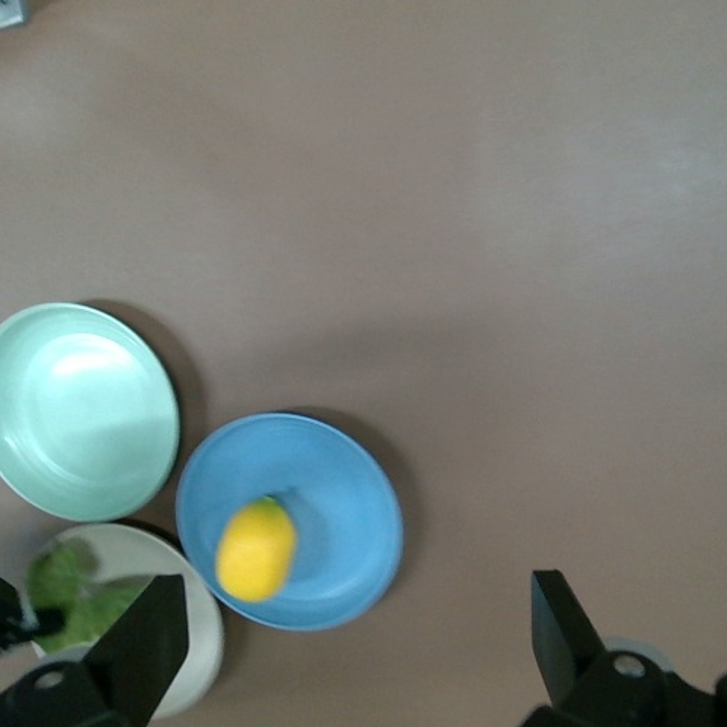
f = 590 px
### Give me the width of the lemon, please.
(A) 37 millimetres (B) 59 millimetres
B

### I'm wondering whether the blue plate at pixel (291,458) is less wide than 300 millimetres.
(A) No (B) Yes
B

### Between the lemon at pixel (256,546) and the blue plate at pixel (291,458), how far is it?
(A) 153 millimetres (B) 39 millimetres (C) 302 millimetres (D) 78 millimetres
D

